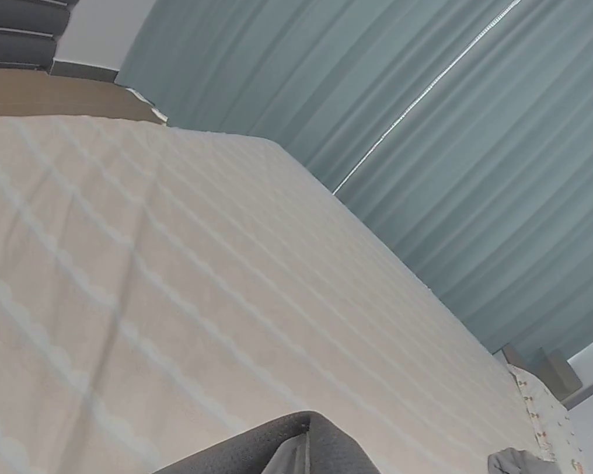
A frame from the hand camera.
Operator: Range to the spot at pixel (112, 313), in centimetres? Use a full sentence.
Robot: Relative to the camera, the spot at pixel (112, 313) sits at a depth of 26.2 centimetres.
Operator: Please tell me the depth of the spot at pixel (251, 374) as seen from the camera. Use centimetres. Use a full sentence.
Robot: The spot at pixel (251, 374) has a depth from the camera of 31.3 centimetres.
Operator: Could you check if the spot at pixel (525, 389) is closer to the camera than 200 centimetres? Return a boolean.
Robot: true
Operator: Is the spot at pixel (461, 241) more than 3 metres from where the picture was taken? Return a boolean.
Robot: false
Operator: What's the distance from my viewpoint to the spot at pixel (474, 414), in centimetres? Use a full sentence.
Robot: The spot at pixel (474, 414) lies at roughly 58.2 centimetres from the camera.
